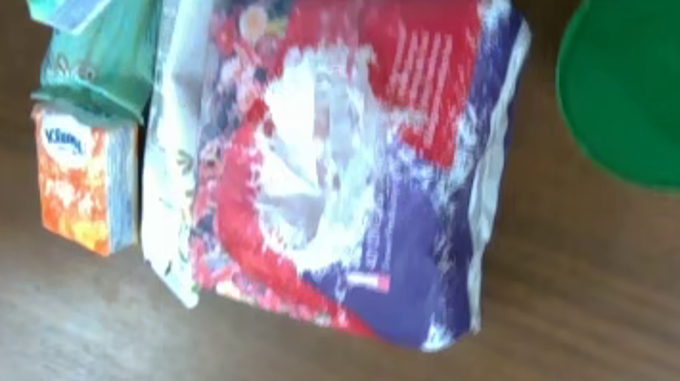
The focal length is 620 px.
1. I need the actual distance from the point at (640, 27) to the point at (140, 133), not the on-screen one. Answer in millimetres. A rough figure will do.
246 mm
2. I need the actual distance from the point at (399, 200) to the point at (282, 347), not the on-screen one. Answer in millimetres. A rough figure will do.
135 mm
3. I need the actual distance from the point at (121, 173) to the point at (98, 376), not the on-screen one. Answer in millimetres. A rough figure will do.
137 mm
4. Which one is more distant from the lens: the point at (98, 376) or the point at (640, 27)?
the point at (98, 376)
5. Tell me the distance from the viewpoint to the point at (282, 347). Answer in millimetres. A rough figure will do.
320 mm
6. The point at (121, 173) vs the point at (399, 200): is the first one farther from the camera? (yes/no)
yes
